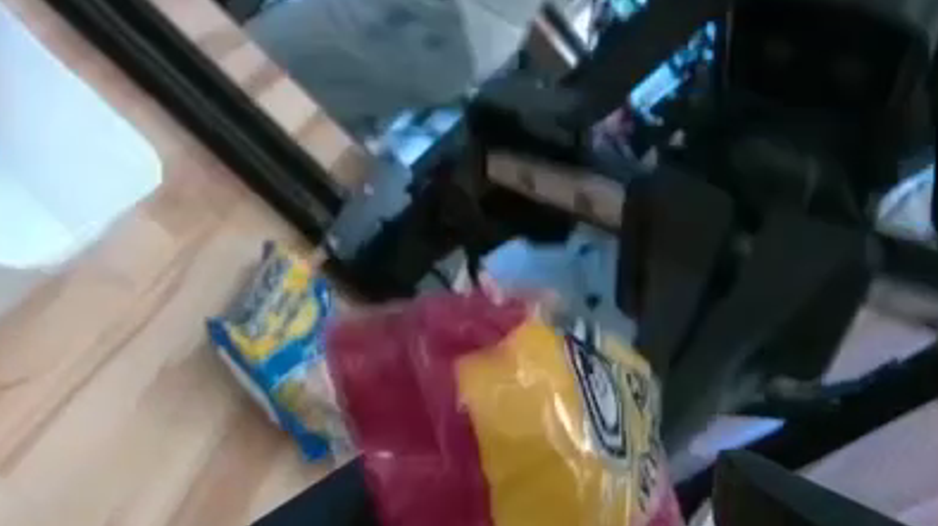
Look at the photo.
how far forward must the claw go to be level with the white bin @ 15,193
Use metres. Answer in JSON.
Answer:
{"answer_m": 0.34}
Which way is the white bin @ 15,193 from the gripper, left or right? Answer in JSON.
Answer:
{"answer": "left"}
